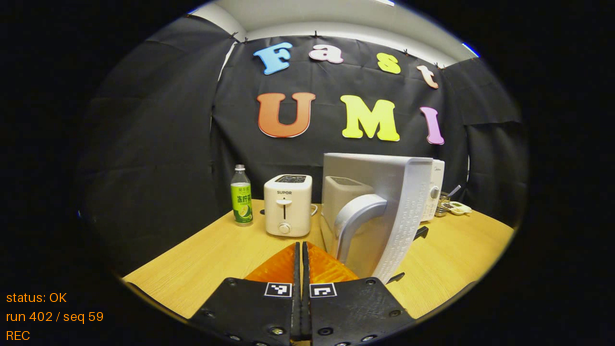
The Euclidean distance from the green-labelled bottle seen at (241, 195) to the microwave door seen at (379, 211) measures 15 in.
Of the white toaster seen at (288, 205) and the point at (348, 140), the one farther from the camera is the point at (348, 140).
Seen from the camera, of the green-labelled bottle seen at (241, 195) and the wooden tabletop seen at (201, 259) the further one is the green-labelled bottle.
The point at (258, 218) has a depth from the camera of 20 in.
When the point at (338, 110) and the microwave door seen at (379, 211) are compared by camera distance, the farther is the point at (338, 110).
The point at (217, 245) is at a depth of 12 in.
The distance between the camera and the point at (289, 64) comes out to 28 in.
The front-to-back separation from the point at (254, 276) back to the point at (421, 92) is 24 in.
